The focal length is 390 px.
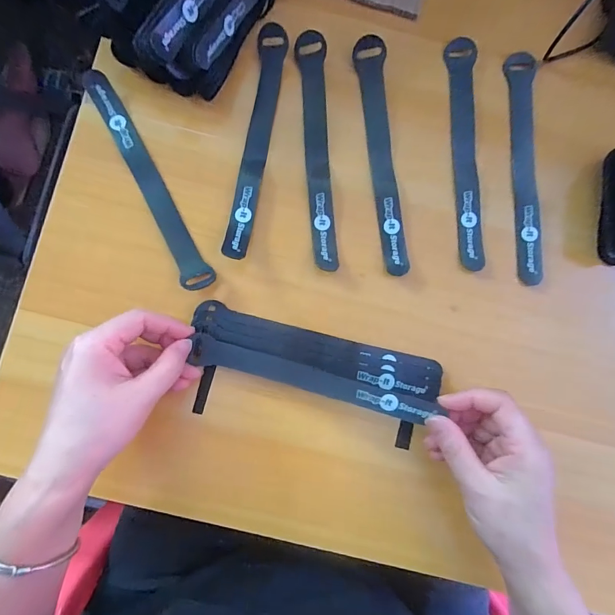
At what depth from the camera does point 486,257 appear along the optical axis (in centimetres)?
33.4

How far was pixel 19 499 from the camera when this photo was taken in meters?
0.223

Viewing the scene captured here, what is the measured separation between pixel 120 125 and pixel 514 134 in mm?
343

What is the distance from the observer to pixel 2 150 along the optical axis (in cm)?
74.2

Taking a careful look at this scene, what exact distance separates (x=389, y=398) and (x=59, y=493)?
214mm

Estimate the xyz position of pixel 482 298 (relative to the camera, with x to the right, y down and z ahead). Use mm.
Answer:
(147, -7, 329)

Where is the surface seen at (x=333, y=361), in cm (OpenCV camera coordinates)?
(2.1, 4.3, 30.9)

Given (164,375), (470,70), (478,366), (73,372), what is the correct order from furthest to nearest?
(470,70), (478,366), (164,375), (73,372)

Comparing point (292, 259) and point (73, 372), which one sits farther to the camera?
point (292, 259)

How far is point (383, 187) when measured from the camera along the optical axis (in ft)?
1.086

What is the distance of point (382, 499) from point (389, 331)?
13.1 cm

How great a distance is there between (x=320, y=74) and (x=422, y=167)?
120 millimetres

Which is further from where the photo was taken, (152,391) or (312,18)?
(312,18)

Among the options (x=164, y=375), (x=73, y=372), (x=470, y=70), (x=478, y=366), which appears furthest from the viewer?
(x=470, y=70)

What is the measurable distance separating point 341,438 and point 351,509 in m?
0.054

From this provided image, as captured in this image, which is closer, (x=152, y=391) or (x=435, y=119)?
(x=152, y=391)

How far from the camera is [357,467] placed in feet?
1.032

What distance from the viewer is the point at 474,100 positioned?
34.9 centimetres

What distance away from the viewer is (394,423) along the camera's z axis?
0.313 meters

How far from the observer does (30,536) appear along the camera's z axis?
21.8 centimetres

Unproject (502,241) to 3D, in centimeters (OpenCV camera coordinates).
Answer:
(16.9, -5.7, 33.7)

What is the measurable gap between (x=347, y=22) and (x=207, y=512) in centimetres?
43.1

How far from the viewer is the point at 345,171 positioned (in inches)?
13.15
